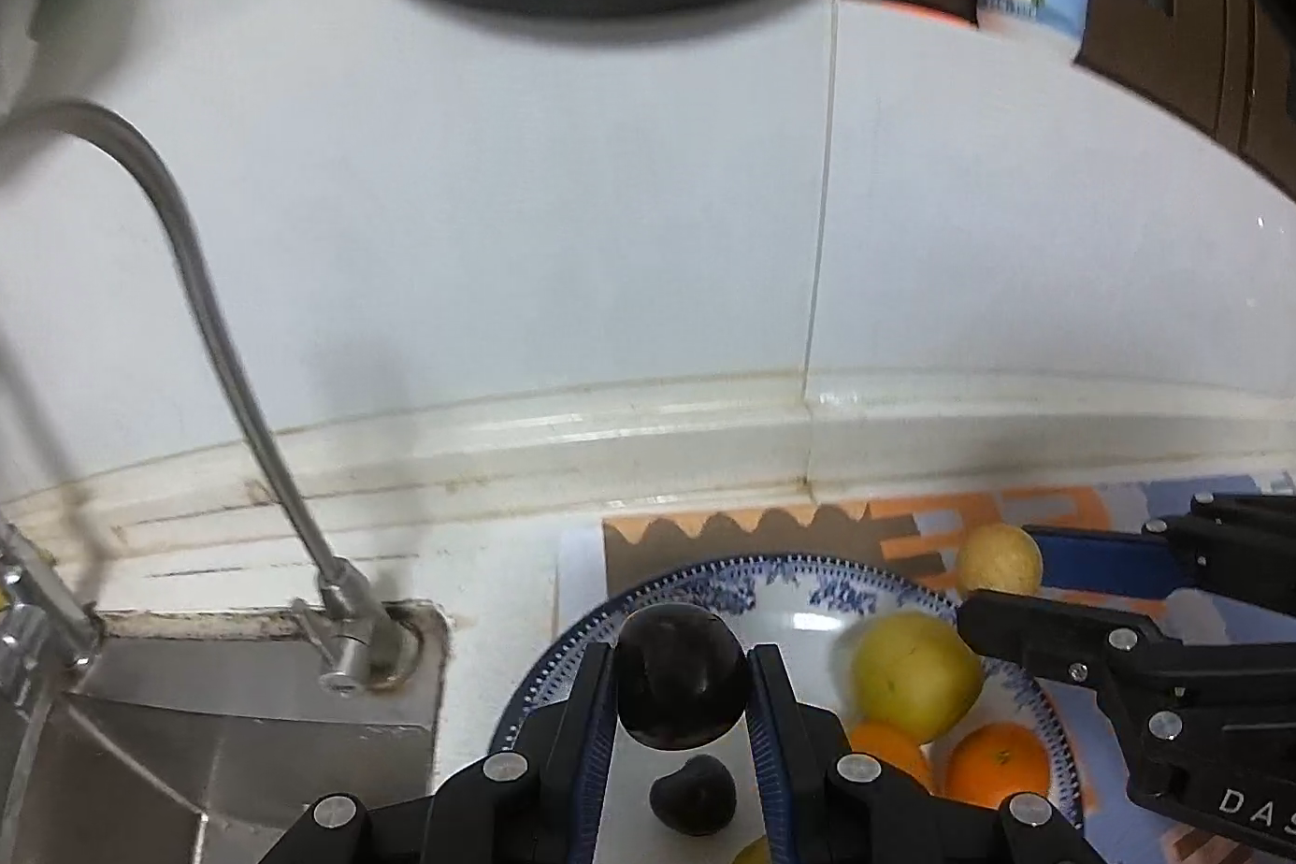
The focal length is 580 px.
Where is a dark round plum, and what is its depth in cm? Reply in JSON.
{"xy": [682, 675], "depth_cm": 10.3}
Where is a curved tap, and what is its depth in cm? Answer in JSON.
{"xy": [219, 346], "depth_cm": 12.6}
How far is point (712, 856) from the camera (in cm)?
16.5
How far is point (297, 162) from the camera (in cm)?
16.6
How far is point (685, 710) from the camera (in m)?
0.103
